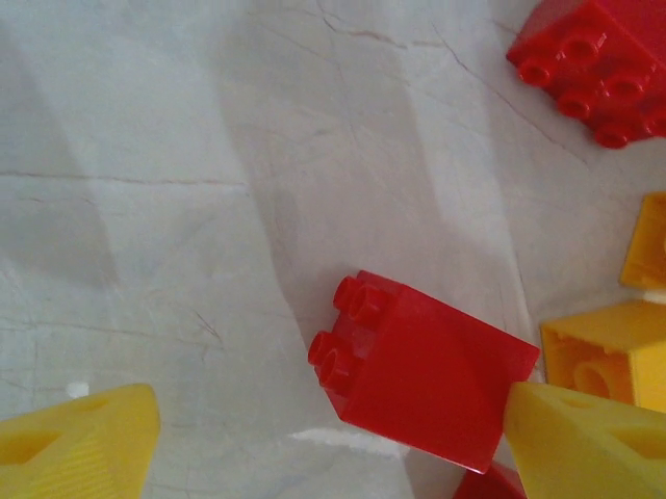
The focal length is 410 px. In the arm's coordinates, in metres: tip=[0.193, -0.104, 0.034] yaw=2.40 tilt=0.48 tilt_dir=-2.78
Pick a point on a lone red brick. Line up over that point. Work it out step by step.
Lone red brick: pixel (421, 369)
Spot straight below the gripper: (330, 405)
Error right in the picture ≈ 0.019 m
Error up in the picture ≈ 0.009 m
Picture right, in the arm's axes = (cos(yaw), sin(yaw)) = (cos(2.40), sin(2.40)) = (-0.737, 0.675)
Picture up, in the arm's axes = (-sin(yaw), cos(yaw)) = (-0.675, -0.737)
Move = error right × picture right + error up × picture up = 0.019 × (-0.737, 0.675) + 0.009 × (-0.675, -0.737) = (-0.020, 0.006) m
New position = tip + move = (0.193, -0.104) + (-0.020, 0.006) = (0.173, -0.098) m
Length of the move = √((-0.020)² + 0.006²) = 0.021 m
Lined up already (within 0.02 m)? 0.021 ≥ 0.02, so no
